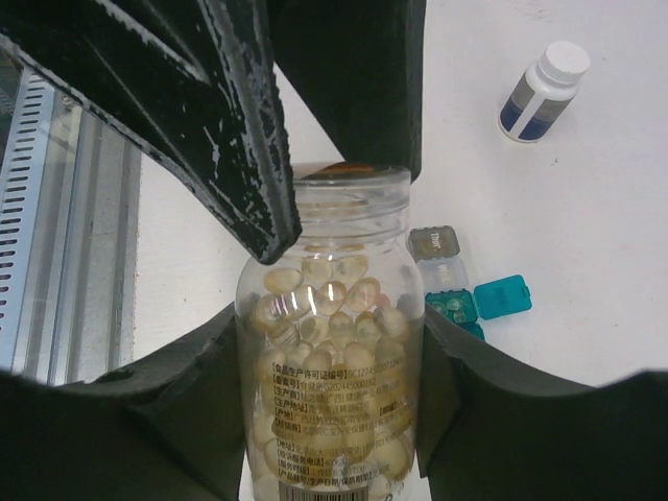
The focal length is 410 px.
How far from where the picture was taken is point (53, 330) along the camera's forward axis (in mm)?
320

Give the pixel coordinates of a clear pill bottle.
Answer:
(332, 365)

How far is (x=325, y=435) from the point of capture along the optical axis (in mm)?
95

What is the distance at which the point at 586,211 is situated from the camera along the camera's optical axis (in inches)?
15.36

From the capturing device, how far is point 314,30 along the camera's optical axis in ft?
0.374

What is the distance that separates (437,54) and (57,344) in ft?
1.555

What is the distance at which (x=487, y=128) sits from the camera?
16.68 inches

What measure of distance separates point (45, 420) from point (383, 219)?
6.7 centimetres

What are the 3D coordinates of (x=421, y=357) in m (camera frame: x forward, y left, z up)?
(0.109, -0.023, -0.028)

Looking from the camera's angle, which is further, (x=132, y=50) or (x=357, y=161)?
(x=357, y=161)

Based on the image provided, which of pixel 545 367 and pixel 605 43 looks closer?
pixel 545 367

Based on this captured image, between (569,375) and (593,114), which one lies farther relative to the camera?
(593,114)

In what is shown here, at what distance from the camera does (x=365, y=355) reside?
0.092 meters

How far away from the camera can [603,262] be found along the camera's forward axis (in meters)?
0.369

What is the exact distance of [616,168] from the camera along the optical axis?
41.3 centimetres

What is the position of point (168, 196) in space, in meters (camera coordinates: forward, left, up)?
(0.369, 0.152, 0.052)

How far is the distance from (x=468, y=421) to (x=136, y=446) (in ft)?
0.182

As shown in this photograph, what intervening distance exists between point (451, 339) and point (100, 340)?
1.021 ft
